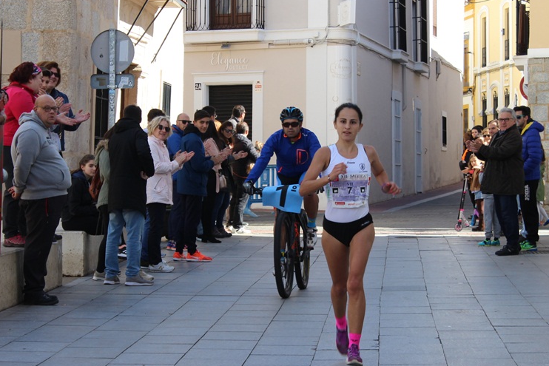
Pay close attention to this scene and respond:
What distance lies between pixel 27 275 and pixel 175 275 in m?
2.65

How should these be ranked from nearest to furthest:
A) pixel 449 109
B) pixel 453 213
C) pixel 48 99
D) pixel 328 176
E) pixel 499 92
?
pixel 328 176 < pixel 48 99 < pixel 453 213 < pixel 449 109 < pixel 499 92

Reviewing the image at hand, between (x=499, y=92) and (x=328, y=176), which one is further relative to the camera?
(x=499, y=92)

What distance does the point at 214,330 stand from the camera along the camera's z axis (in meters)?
7.88

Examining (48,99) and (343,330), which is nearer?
(343,330)

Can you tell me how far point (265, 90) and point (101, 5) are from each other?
11.9 meters

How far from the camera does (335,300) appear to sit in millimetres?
6720

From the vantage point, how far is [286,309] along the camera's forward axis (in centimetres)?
891

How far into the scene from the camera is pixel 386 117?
2975cm

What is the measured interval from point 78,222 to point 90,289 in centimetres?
113

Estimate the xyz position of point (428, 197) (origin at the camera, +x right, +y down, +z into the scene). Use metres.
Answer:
(4.69, 0.43, 31.30)

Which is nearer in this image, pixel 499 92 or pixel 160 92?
pixel 160 92

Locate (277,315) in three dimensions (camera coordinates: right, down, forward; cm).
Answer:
(2, 111, 858)

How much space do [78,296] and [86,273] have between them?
5.45 ft

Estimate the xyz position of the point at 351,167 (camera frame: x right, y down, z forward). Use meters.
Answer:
(0.50, -0.10, 6.63)

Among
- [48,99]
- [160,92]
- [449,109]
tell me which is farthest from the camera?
[449,109]

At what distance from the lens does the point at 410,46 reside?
32.8m

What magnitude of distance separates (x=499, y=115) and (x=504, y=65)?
35.6 m

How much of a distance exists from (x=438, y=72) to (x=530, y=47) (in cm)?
1735

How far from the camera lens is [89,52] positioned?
14.0 meters

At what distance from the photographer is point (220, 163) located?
13.2m

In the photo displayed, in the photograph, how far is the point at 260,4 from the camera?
26.3 meters

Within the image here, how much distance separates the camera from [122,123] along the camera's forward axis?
10.2 meters
